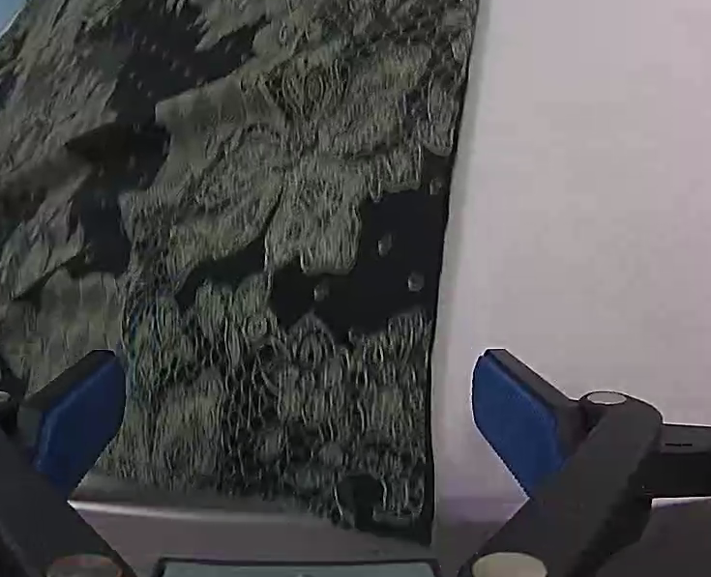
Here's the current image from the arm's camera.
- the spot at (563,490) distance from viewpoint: 7.6cm
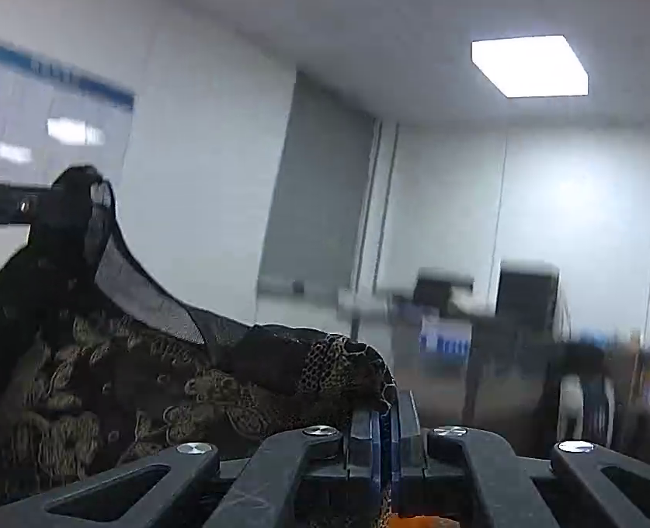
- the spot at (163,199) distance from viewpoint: 339.7cm
